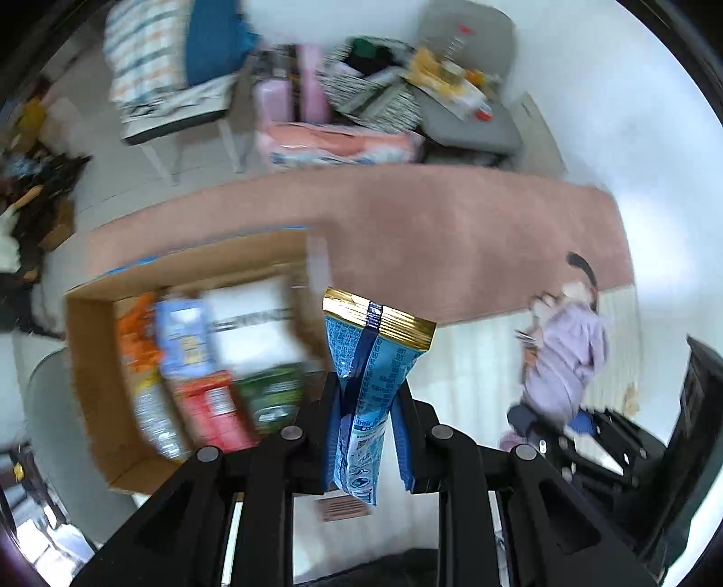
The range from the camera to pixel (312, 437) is 7.9 centimetres.
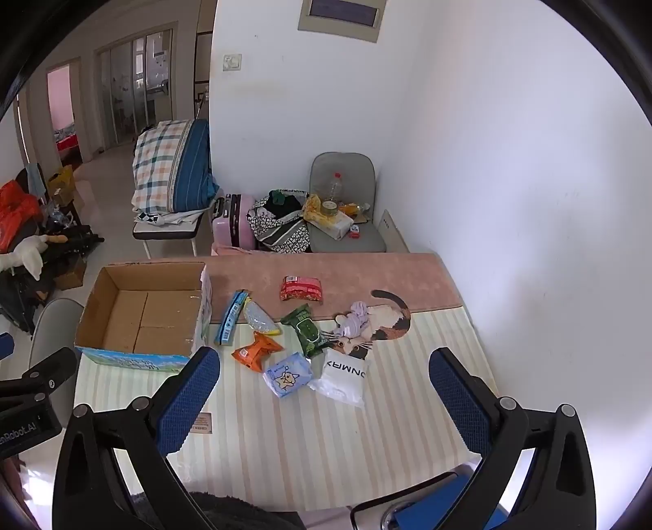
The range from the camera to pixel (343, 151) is 126.4 centimetres.
